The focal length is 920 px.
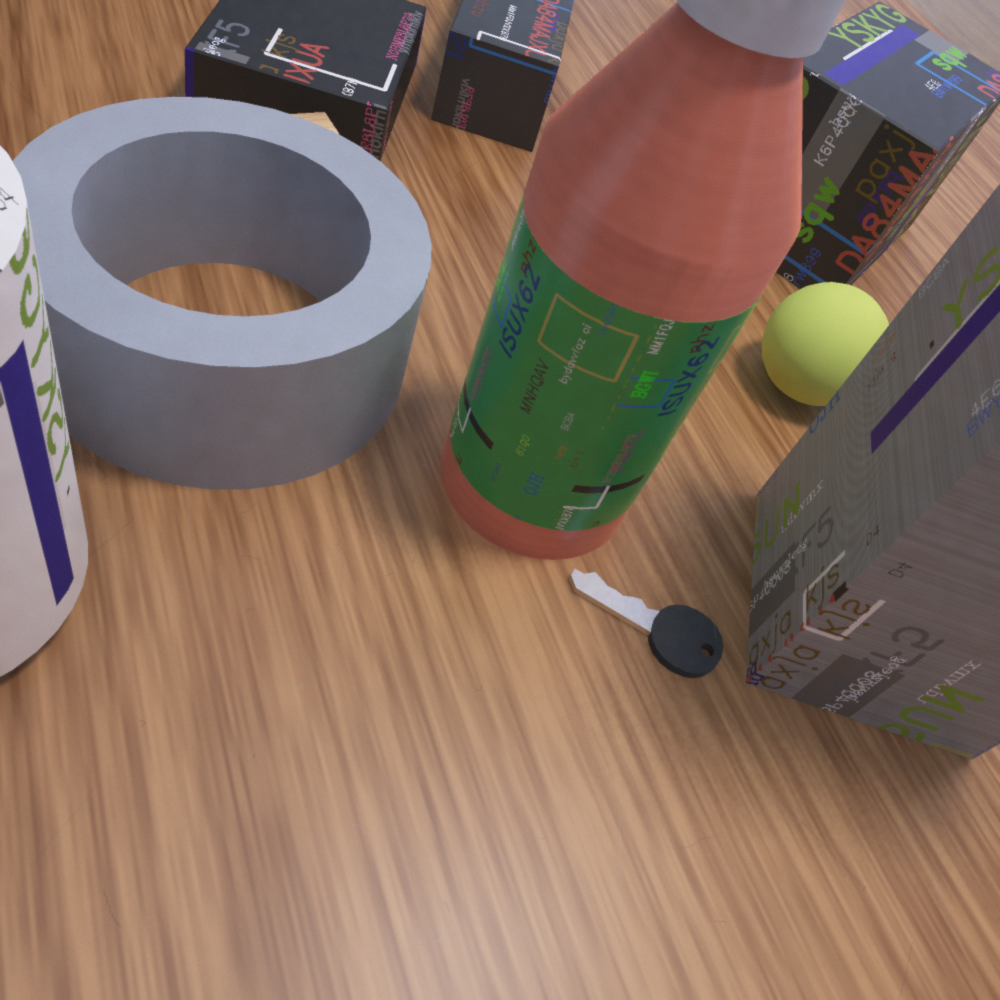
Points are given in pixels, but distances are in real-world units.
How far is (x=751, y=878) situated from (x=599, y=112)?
0.18m

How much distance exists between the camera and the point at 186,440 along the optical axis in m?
0.23

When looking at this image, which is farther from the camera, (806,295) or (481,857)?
(806,295)

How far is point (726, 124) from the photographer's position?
0.554 ft

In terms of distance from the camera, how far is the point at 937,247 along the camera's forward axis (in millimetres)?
427

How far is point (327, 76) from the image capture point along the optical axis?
1.099 feet

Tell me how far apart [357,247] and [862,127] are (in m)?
0.19

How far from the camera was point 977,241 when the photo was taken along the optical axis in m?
0.21

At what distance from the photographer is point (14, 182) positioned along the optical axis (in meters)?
0.15

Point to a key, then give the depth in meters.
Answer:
(662,627), 0.255 meters

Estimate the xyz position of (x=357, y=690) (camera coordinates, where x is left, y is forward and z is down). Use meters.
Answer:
(0.035, 0.225, 0.047)

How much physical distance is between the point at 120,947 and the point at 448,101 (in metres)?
0.32

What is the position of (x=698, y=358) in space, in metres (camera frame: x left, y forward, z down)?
(-0.044, 0.205, -0.032)

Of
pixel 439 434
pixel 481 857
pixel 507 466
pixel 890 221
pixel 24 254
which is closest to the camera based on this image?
pixel 24 254

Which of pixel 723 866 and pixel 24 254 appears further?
pixel 723 866

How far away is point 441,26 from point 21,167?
0.26 meters

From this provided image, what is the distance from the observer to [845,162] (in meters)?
0.34

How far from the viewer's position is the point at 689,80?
167mm
